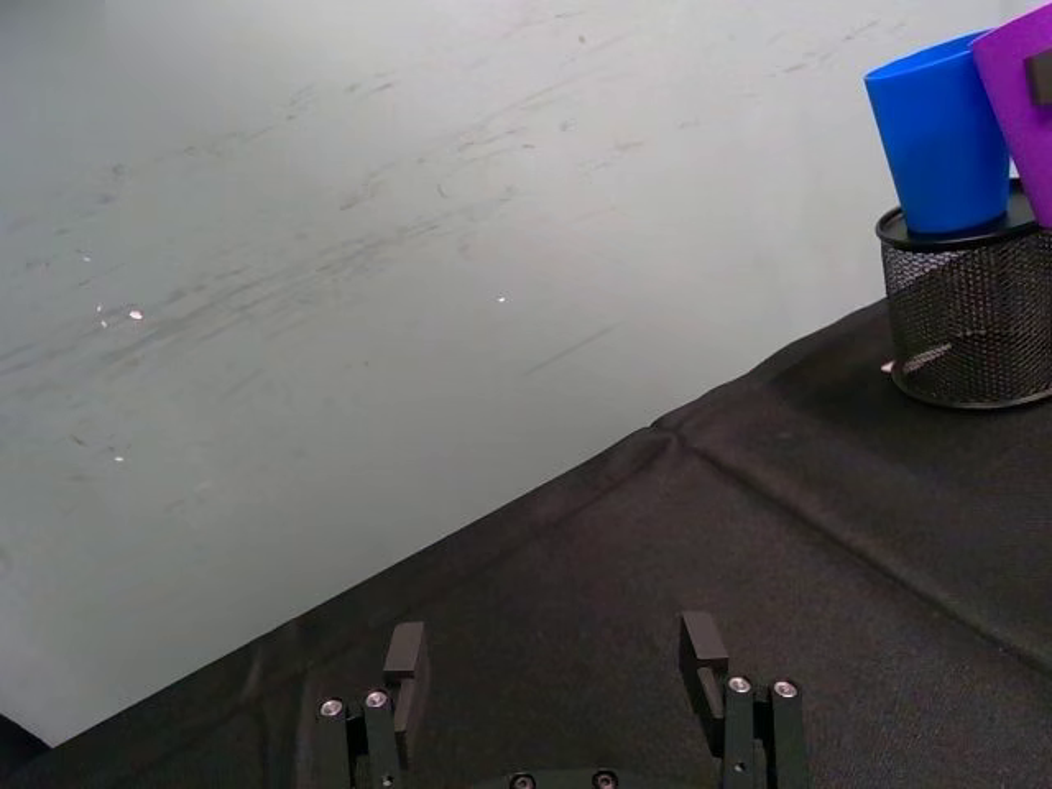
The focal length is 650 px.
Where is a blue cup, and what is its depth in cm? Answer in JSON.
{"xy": [937, 122], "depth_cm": 29.5}
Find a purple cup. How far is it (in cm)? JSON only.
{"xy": [1010, 50], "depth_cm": 26.6}
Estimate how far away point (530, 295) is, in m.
0.71
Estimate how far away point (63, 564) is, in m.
0.63
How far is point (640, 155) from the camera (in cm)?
70.9
